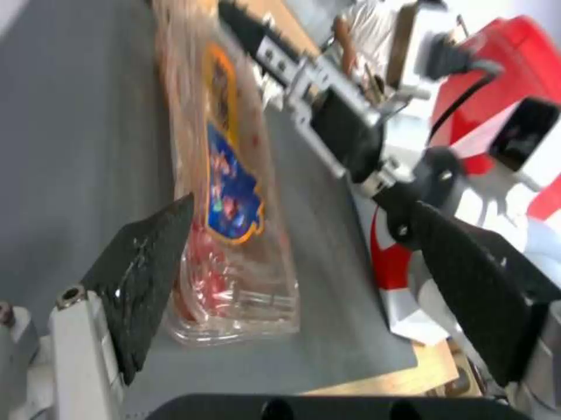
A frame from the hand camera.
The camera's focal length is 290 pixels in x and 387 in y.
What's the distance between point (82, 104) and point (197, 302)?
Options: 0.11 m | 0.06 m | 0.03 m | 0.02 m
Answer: 0.11 m
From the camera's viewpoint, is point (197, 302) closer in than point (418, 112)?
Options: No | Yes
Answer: Yes
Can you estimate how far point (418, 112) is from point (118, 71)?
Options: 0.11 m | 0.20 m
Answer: 0.20 m
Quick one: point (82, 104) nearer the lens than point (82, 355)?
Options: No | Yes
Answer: No
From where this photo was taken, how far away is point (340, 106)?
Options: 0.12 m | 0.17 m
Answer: 0.17 m
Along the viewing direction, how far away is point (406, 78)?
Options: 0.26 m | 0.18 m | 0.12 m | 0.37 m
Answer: 0.18 m
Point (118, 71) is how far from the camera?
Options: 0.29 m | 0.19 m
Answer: 0.19 m
